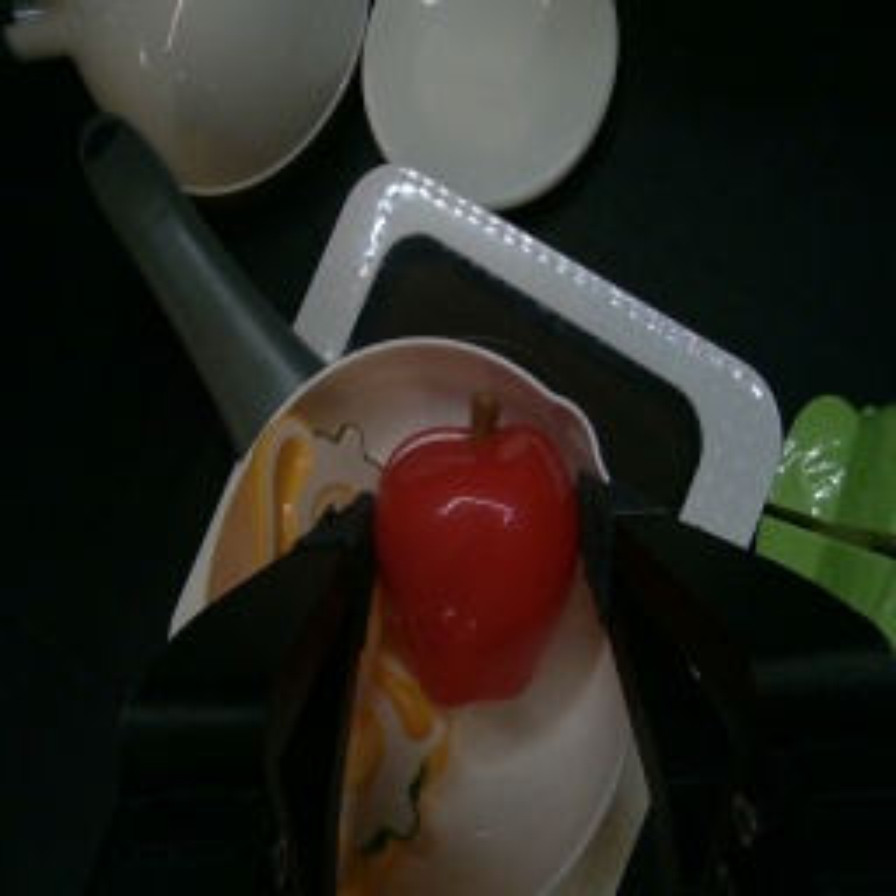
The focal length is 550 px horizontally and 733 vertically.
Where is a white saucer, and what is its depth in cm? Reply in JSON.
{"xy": [491, 99], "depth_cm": 21.8}
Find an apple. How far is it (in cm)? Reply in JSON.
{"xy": [477, 523], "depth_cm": 12.1}
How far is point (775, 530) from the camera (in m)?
0.167
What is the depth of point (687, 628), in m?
0.088
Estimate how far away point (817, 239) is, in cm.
19.3
